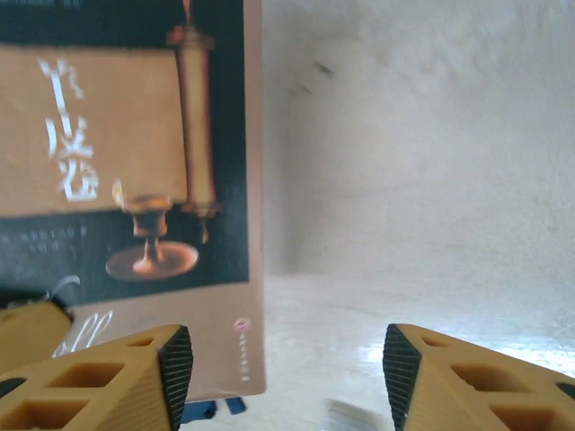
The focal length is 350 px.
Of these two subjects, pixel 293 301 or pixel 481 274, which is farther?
pixel 293 301

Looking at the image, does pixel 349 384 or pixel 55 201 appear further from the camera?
pixel 349 384

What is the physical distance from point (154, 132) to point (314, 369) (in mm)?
198

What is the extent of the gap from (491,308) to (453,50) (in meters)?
0.117

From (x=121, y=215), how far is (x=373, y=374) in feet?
0.566

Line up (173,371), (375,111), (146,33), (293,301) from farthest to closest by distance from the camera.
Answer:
(293,301) → (375,111) → (146,33) → (173,371)

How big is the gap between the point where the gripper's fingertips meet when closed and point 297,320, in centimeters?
16.1

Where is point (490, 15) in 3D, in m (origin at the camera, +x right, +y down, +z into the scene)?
(0.080, -0.079, 0.139)

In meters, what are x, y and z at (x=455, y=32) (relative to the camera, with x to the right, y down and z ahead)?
(0.071, -0.077, 0.147)

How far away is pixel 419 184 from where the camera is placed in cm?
17.2

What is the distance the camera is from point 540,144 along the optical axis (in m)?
0.137

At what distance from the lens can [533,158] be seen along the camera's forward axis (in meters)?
0.140

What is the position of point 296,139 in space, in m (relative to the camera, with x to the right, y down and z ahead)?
(0.005, -0.045, 0.212)

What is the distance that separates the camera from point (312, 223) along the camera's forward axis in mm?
221

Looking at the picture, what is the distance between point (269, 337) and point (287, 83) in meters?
0.186

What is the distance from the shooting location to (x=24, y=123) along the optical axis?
0.391 ft

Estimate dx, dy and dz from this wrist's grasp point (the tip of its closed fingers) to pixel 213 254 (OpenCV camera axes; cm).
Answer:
(-3.4, -1.8, 5.9)

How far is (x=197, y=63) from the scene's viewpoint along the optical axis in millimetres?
126

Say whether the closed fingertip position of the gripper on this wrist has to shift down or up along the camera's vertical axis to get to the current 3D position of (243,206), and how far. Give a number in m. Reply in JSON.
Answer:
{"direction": "up", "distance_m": 0.039}

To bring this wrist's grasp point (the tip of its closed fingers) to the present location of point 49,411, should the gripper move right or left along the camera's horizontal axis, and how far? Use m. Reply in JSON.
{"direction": "left", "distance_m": 0.042}

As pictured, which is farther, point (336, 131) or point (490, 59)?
point (336, 131)

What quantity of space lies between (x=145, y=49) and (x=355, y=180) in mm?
119

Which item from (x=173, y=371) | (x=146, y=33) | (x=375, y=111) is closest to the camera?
(x=173, y=371)

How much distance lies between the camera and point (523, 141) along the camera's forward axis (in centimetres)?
14.1

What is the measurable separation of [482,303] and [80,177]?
0.181 m

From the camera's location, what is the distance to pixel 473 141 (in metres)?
0.152

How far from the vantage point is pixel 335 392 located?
0.791 ft
